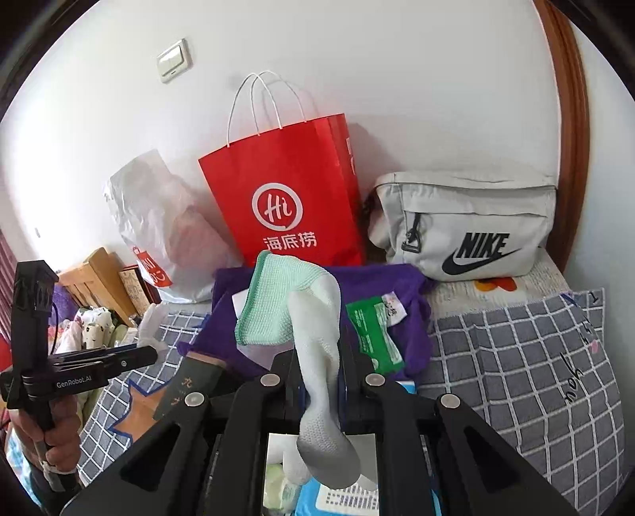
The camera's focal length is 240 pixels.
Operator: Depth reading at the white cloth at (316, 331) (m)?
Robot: 0.103 m
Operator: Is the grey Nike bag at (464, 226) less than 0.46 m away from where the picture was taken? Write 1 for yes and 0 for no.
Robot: 1
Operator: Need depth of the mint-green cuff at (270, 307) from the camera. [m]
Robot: 0.143 m
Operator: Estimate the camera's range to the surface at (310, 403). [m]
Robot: 0.072 m
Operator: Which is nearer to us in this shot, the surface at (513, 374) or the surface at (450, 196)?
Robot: the surface at (513, 374)
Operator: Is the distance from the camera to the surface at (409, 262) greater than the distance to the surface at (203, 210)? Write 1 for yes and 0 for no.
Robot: 0
